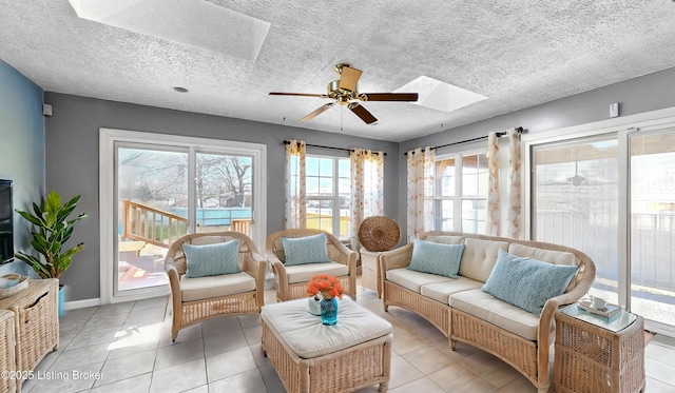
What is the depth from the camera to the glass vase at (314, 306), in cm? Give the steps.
Opposite edges: (314, 295), (315, 315)
Actual size parallel to the image plane ≈ 15.8 cm
Size in pixels = √((315 − 314)² + (315 − 295)²) = 20 px
Focal length ≈ 280 px
Distance from the camera = focal length × actual size / size in pixels = 280 × 15.8 / 20 = 221.2 cm
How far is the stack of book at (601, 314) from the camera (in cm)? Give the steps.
Opposite edges: (578, 305), (619, 315)
Actual size parallel to the image plane ≈ 28.3 cm
Size in pixels = √((619 − 578)² + (315 − 305)²) = 42 px
Distance from the camera = focal length × actual size / size in pixels = 280 × 28.3 / 42 = 188.7 cm
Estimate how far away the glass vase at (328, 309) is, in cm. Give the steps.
Opposite edges: (329, 299), (329, 325)
Actual size parallel to the image plane ≈ 19.0 cm
Size in pixels = 325 − 299 = 26 px
Distance from the camera = focal length × actual size / size in pixels = 280 × 19.0 / 26 = 204.6 cm
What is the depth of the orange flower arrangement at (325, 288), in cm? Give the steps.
Opposite edges: (306, 288), (343, 288)
Actual size parallel to the image plane ≈ 26.3 cm
Size in pixels = 343 − 306 = 37 px
Distance from the camera = focal length × actual size / size in pixels = 280 × 26.3 / 37 = 199.0 cm
